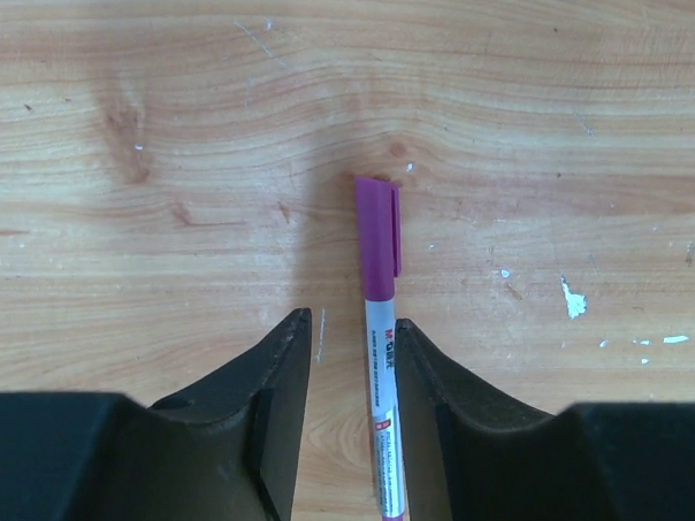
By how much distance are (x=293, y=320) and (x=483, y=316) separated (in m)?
0.07

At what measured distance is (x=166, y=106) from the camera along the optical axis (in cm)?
15.0

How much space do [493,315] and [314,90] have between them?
0.331ft

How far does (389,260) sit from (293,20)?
0.08 m

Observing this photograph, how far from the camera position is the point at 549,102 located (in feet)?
0.47

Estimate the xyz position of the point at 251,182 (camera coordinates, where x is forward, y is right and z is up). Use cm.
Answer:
(15.6, -3.3, 2.7)

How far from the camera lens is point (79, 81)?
0.15 m

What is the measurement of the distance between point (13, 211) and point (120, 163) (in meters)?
0.04

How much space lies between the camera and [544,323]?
0.539 feet

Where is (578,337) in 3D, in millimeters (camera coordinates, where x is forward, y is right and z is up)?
(165, 86, -29)

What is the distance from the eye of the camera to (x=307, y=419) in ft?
0.59

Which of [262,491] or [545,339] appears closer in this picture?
[262,491]

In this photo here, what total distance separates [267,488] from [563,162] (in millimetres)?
134

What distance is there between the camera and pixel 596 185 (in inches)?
5.93

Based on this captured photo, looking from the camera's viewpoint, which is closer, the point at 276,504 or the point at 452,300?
the point at 276,504

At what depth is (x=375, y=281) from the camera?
0.16 m

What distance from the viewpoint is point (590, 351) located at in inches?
6.55

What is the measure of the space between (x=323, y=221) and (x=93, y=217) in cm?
8.3

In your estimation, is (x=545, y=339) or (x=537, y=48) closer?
(x=537, y=48)

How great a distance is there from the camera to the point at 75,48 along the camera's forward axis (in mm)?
147

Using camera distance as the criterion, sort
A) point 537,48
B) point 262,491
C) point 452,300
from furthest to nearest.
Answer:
point 452,300 > point 537,48 > point 262,491

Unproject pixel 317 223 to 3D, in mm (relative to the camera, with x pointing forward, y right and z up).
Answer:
(158, -11, 13)

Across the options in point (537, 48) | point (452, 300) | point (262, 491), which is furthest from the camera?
point (452, 300)
